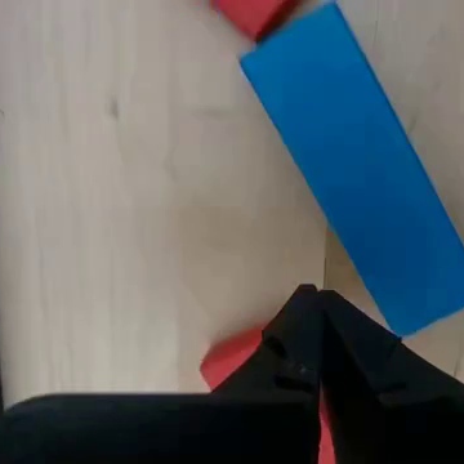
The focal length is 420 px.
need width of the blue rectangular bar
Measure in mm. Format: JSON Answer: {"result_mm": 27}
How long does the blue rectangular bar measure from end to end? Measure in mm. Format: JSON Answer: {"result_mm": 83}
